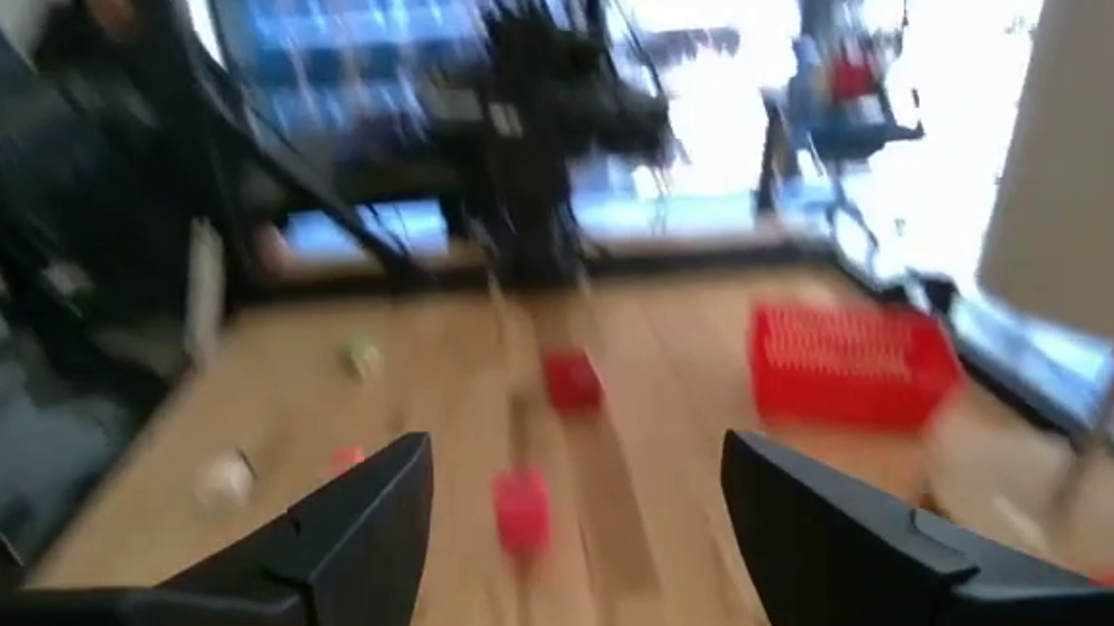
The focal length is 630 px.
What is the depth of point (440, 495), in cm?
45.1
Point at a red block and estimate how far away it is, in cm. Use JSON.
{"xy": [571, 382], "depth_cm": 52.6}
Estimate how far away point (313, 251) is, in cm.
81.2
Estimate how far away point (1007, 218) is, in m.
0.297
